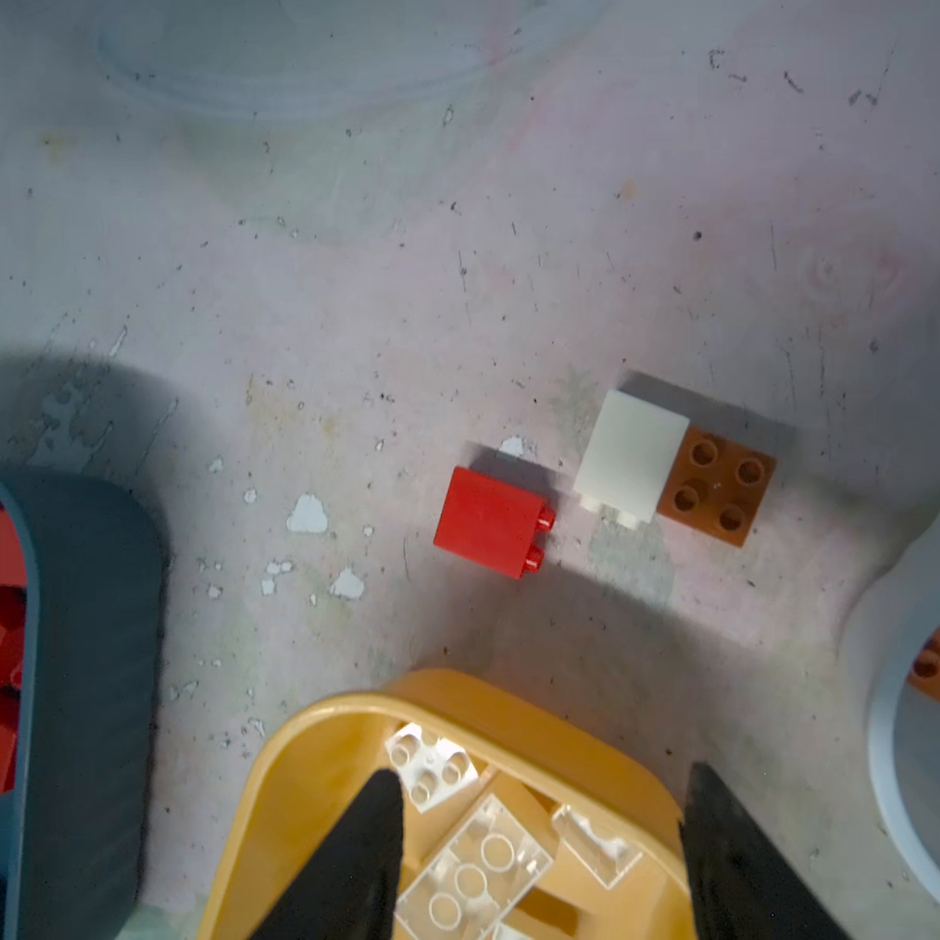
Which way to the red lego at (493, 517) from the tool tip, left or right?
left

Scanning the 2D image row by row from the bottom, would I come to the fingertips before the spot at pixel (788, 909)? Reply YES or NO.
NO.

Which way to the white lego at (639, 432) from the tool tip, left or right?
right

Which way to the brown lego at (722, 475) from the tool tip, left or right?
right

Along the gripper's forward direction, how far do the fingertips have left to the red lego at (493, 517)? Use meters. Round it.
0.12 m from the fingertips.

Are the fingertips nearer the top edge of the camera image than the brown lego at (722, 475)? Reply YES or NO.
NO.

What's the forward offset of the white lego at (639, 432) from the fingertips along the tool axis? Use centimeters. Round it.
Close to 12 cm.

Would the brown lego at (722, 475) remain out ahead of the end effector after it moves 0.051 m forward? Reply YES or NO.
YES

